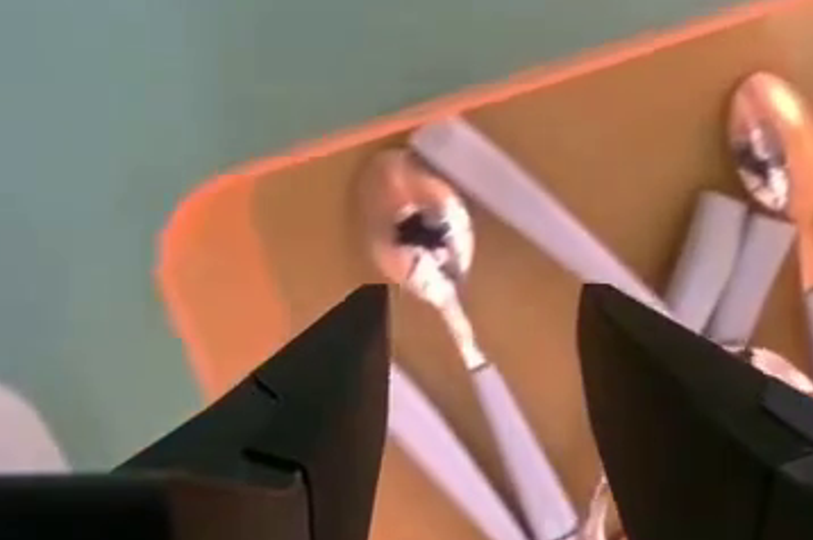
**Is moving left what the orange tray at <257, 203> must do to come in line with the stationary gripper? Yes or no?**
no

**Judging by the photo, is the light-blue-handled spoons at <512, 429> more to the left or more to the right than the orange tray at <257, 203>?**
right

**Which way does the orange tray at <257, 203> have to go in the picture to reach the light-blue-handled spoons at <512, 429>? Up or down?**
down

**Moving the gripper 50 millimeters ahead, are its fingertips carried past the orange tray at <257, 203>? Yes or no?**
no

